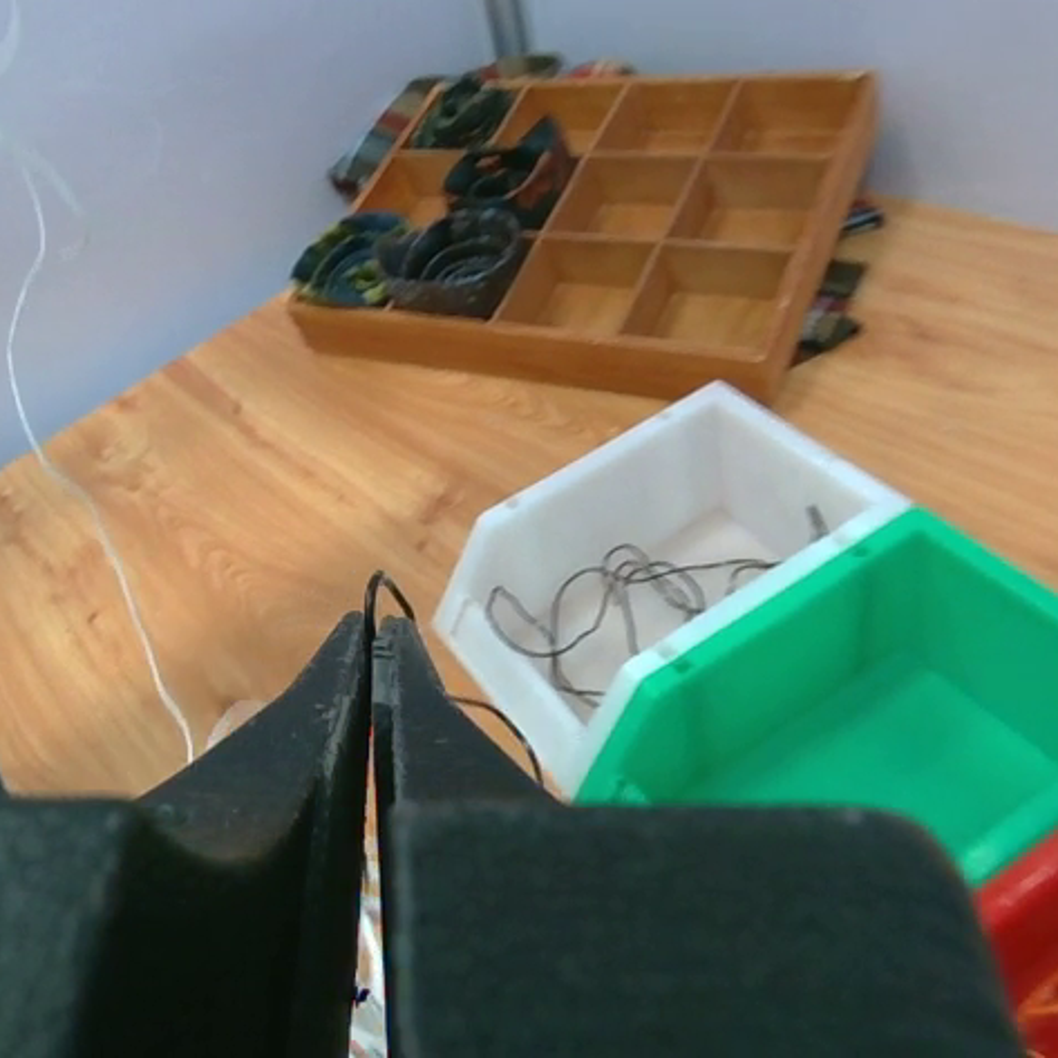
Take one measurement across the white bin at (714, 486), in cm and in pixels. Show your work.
True size ≈ 18.5 cm
Edges: (483, 691), (790, 427)
Size in pixels = √((790 - 483)² + (691 - 427)²) = 405 px
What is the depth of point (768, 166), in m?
0.630
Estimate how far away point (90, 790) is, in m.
0.493
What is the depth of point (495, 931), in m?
0.031
